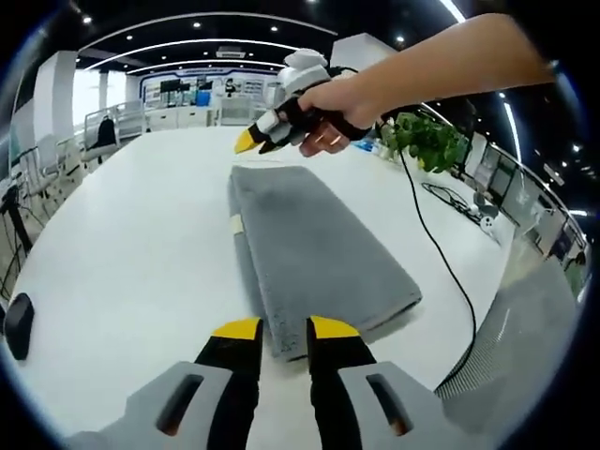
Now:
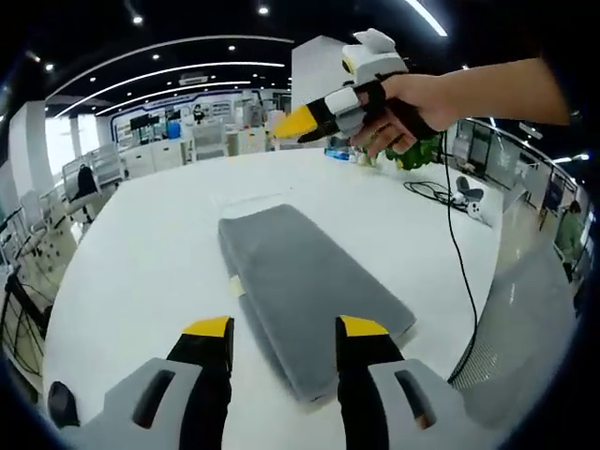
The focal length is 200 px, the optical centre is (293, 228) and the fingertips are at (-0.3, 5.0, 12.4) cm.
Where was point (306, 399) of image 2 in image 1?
[284, 358]
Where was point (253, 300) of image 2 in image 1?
[250, 239]
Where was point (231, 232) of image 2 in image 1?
[241, 178]
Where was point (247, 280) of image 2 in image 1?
[248, 220]
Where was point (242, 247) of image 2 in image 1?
[250, 192]
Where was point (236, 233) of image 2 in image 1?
[247, 180]
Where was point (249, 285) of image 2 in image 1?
[249, 225]
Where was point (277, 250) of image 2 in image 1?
[286, 200]
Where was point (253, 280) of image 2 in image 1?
[254, 222]
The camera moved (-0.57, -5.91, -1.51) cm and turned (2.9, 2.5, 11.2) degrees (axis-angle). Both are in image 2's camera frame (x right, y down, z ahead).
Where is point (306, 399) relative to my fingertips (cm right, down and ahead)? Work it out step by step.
In image 1: (284, 358)
Lens distortion: too large to triangulate
Depth: about 13.4 cm
Right of the camera: about 1.2 cm
Down from the camera: about 15.9 cm
From the fingertips = (right, down, depth) - fingertips = (1.2, 15.9, 13.4) - (-0.3, 5.0, 12.4) = (1.5, 10.9, 1.0) cm
Between the fingers? no
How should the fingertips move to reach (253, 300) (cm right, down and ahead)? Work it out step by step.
In image 1: (250, 239)
Lens distortion: too large to triangulate
Depth: about 24.1 cm
Right of the camera: about -5.1 cm
Down from the camera: about 9.2 cm
From the fingertips = (right, down, depth) - fingertips = (-5.1, 9.2, 24.1) - (-0.3, 5.0, 12.4) = (-4.8, 4.2, 11.7) cm
Between the fingers? no
